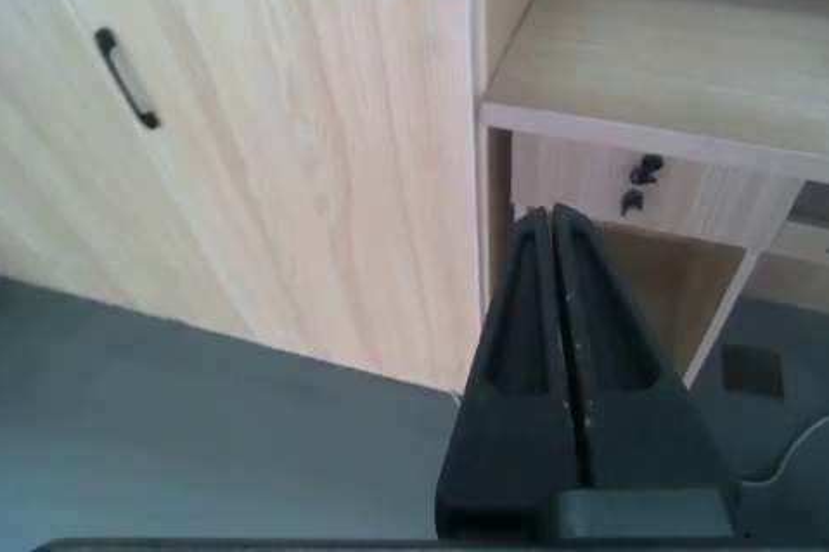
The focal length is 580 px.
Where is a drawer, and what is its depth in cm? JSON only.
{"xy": [722, 205], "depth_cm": 56.2}
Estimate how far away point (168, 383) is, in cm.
102.5
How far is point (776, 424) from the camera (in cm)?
100.9
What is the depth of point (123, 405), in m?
0.999
